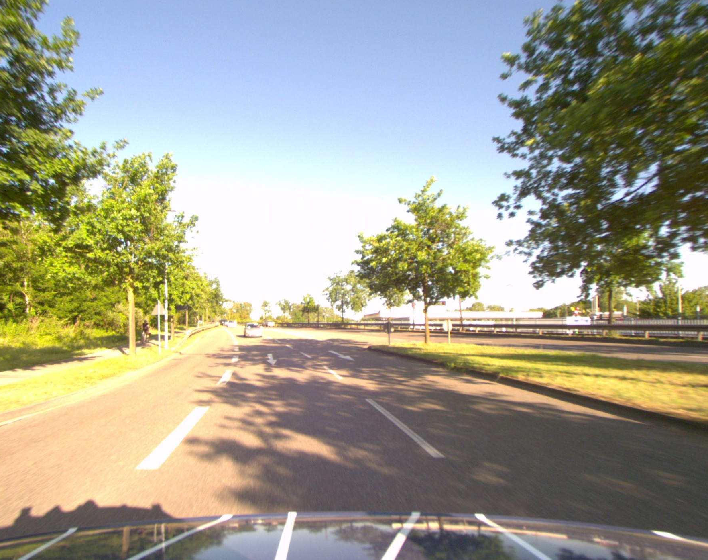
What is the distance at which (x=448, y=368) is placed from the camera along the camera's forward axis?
10.9m

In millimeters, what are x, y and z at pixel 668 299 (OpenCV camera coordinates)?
(28890, 2269, 40061)

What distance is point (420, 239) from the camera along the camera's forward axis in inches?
684

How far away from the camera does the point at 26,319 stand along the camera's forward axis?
84.7 feet

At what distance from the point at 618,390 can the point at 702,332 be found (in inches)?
686

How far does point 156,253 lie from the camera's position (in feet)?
45.9

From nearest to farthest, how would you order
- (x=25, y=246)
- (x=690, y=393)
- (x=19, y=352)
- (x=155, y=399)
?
1. (x=690, y=393)
2. (x=155, y=399)
3. (x=19, y=352)
4. (x=25, y=246)

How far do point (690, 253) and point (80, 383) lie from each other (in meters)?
14.8

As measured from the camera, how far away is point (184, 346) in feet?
74.5

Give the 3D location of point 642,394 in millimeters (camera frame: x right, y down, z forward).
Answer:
(4884, 2040, 7068)

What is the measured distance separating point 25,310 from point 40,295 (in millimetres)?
5885

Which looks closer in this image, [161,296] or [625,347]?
[625,347]

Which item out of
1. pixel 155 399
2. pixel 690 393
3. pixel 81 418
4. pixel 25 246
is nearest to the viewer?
pixel 81 418

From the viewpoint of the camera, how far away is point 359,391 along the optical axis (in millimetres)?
8504

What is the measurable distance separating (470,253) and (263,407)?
43.4ft

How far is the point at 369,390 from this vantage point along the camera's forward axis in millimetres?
8568

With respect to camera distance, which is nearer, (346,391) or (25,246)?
(346,391)

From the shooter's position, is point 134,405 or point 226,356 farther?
point 226,356

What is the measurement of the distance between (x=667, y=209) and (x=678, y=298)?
4098 cm

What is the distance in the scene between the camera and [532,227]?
10672 millimetres

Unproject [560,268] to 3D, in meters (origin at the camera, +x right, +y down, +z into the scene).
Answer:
(4.31, -0.17, 8.89)

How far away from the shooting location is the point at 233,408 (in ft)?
23.2

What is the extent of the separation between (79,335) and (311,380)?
23565 mm
